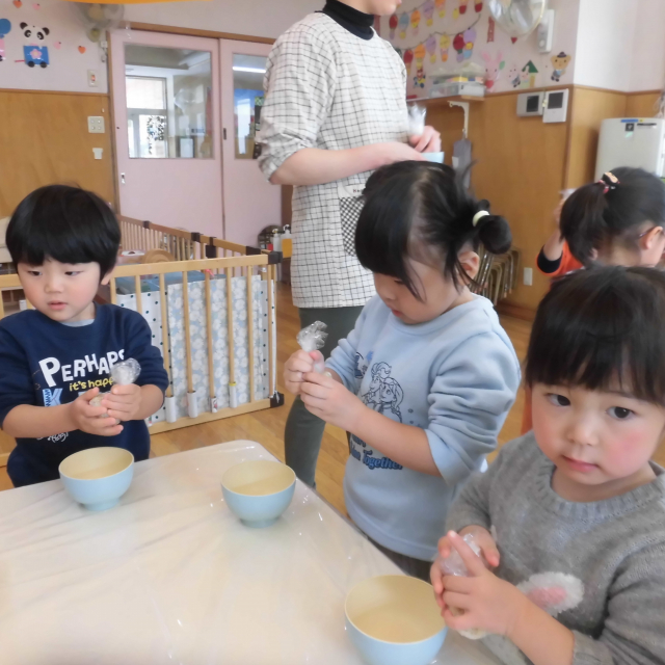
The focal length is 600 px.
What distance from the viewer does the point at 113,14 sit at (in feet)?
14.1

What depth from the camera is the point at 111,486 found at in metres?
0.81

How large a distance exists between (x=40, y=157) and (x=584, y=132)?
151 inches

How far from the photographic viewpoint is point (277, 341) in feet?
12.1

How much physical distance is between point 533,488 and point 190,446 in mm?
1861

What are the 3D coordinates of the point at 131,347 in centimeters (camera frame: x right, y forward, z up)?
(-40, 120, -3)

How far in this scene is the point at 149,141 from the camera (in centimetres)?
479

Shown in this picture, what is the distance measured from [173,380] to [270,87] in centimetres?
147

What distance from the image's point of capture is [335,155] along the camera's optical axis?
127 centimetres

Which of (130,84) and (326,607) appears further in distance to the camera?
(130,84)

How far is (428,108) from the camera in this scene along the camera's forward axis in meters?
4.66

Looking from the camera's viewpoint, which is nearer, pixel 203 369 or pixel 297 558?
pixel 297 558

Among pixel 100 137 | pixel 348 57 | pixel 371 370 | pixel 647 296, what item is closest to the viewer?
pixel 647 296

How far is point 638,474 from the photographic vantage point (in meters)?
0.63

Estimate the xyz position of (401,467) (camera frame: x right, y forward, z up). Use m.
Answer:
(0.11, 0.96, -0.22)

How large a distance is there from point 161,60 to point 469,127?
2.46 metres

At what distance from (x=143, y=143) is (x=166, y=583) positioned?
466 cm

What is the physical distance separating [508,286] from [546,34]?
1610mm

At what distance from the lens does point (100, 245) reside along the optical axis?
110cm

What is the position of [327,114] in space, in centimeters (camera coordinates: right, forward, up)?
(-1, 132, 48)

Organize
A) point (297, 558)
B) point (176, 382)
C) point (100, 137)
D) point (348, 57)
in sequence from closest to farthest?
point (297, 558) < point (348, 57) < point (176, 382) < point (100, 137)

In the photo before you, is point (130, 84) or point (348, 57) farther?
point (130, 84)

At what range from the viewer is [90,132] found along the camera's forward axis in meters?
4.55
